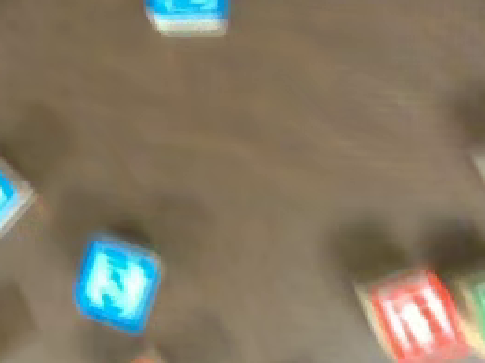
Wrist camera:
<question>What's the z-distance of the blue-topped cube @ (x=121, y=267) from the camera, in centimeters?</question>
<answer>26.3 centimeters.</answer>
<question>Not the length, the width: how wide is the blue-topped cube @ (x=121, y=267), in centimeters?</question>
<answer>3.5 centimeters.</answer>
